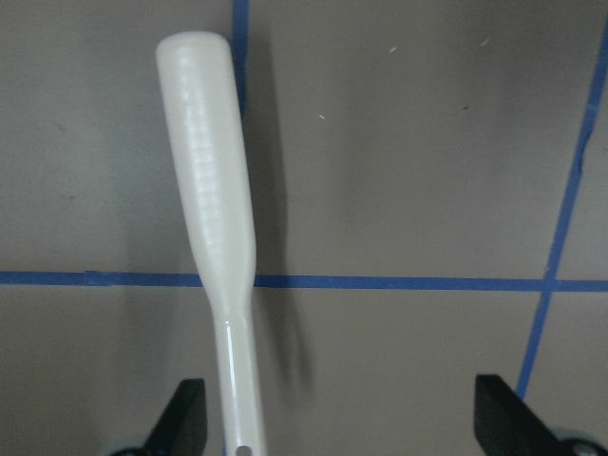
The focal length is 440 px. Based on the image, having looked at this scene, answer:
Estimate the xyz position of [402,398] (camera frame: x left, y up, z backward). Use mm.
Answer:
(-76, -143, -362)

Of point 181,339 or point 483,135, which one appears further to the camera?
point 181,339

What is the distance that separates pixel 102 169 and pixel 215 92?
112 mm

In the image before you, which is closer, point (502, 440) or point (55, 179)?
point (502, 440)

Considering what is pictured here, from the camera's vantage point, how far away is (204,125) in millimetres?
229

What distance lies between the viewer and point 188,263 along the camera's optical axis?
311 mm

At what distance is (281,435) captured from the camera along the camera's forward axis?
361 mm

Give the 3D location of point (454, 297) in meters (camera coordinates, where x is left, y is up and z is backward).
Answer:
(-0.112, -0.056, -0.339)

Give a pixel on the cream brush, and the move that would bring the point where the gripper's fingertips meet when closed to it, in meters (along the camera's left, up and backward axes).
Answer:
(210, 190), offset (0.065, 0.079, -0.079)

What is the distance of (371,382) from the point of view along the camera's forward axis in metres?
0.354

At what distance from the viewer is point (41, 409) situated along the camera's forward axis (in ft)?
1.095

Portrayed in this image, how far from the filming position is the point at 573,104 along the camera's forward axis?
0.303 metres

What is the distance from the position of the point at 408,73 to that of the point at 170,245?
0.651 ft

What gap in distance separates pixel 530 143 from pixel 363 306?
0.167 m

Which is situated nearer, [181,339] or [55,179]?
[55,179]

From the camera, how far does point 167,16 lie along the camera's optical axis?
0.264 meters

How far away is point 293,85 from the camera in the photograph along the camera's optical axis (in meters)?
0.283

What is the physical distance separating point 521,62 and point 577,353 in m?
0.243
